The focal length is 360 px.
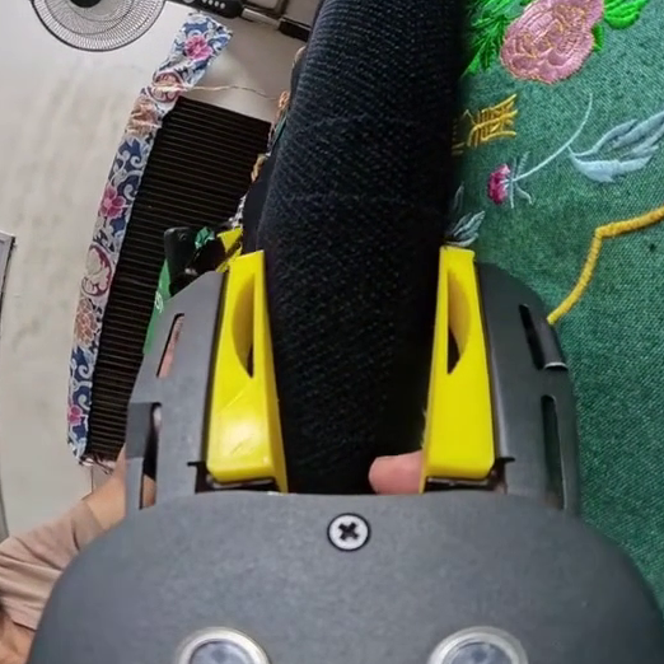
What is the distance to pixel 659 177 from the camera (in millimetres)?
76

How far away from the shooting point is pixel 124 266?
1.256 metres

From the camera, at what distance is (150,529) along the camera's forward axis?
5.2 cm

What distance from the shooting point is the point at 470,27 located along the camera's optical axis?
0.171m

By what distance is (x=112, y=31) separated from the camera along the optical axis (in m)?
0.824

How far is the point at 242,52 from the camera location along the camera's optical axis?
49.01 inches

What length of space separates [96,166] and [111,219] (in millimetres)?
274

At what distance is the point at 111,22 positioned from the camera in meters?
0.793

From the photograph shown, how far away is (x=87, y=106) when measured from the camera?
3.778ft

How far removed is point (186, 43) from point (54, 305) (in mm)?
1244

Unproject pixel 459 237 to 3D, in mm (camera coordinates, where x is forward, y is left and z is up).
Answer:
(173, -67, 48)

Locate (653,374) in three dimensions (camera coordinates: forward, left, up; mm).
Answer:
(80, -93, -18)

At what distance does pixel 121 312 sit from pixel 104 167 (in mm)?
608

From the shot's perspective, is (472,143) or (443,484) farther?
(472,143)

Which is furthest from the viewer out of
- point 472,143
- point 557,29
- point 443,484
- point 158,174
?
point 158,174

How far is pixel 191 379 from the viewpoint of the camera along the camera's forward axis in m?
0.081

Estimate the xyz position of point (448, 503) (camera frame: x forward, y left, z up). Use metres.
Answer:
(0.053, -0.018, -0.028)

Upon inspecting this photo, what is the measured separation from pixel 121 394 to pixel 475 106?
1.525m

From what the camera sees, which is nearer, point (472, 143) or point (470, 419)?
point (470, 419)

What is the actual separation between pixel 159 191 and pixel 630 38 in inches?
58.08

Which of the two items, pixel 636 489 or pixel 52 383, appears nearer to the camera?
pixel 636 489

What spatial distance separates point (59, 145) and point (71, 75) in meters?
0.345

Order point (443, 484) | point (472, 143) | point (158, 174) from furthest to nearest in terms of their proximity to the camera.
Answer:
1. point (158, 174)
2. point (472, 143)
3. point (443, 484)
